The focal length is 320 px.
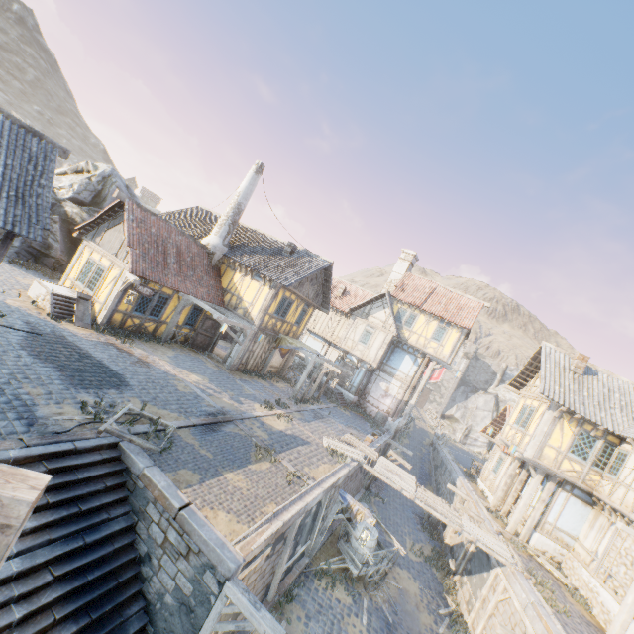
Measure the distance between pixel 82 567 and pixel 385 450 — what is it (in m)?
22.2

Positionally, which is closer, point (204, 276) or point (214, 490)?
point (214, 490)

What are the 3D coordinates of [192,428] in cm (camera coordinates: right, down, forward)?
(-403, 361, 1027)

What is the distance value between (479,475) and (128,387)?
81.5 ft

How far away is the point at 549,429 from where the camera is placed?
15.5 meters

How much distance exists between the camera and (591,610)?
41.1ft

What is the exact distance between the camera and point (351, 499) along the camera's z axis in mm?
11633

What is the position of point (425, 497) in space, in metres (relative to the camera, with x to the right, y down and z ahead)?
(4.91, 8.18, 14.34)

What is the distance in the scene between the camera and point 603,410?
15312 millimetres

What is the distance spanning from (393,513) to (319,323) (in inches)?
649

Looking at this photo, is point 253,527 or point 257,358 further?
point 257,358

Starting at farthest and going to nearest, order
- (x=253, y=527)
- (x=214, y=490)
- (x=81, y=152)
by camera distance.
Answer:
(x=81, y=152) → (x=214, y=490) → (x=253, y=527)

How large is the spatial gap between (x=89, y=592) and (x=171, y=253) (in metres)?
14.0

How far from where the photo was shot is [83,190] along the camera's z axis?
19.4m

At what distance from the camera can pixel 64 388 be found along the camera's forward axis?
28.6 ft

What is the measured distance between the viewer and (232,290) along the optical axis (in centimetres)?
1986

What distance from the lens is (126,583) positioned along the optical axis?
6.65 metres

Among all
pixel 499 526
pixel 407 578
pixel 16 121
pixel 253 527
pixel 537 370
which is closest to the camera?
pixel 253 527

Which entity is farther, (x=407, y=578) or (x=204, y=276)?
(x=204, y=276)

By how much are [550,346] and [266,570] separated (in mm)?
17909

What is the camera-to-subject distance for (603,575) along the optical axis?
42.8 ft

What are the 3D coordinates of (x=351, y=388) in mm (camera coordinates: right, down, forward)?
(2859, 6007, 26516)

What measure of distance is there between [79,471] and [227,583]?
154 inches
